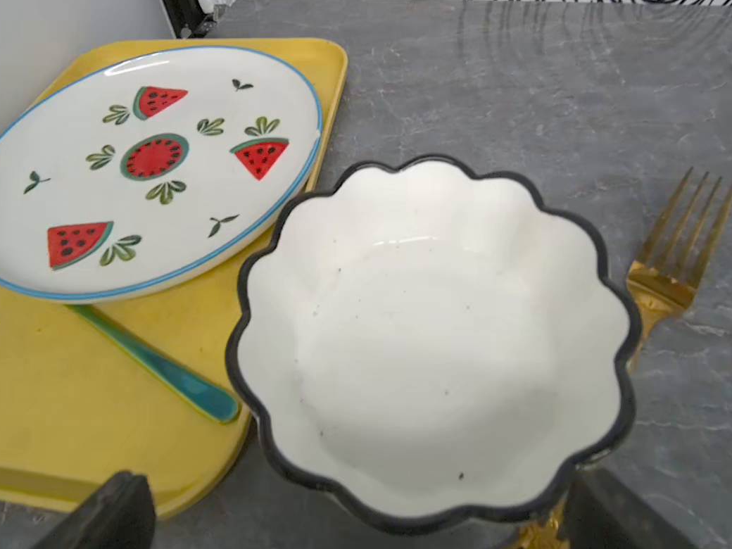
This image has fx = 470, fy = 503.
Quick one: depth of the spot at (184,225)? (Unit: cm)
24.8

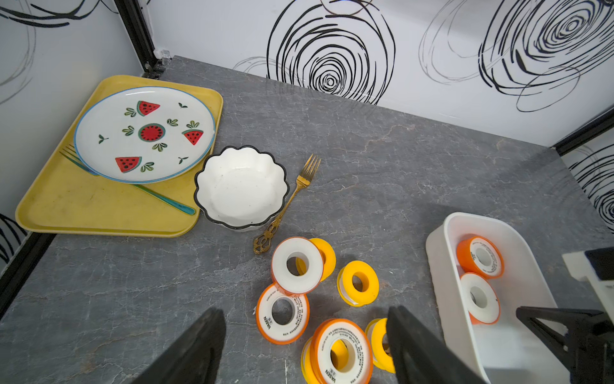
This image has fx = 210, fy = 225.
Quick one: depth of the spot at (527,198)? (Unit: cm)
52.4

